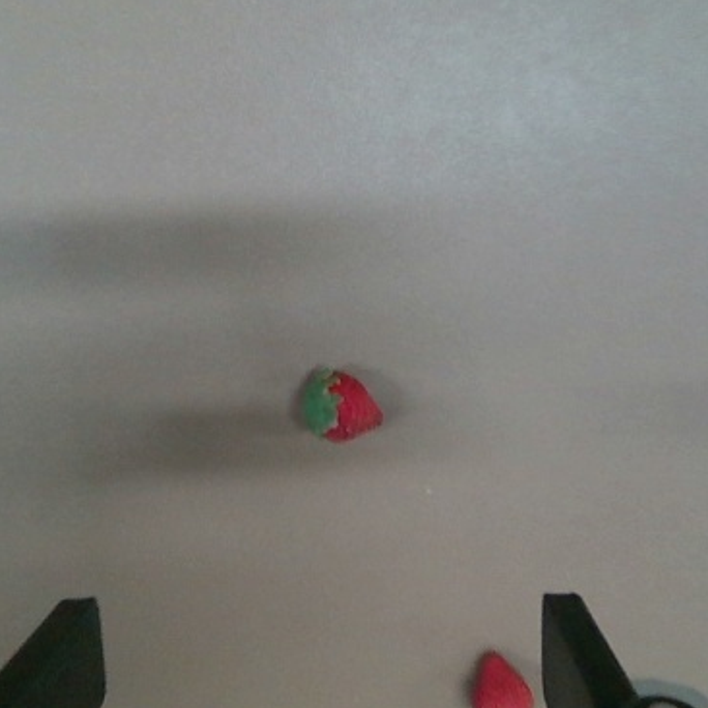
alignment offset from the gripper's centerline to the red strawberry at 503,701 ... 8 cm to the right, 14 cm down
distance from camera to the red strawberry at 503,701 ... 36 cm
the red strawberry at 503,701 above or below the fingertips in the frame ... below
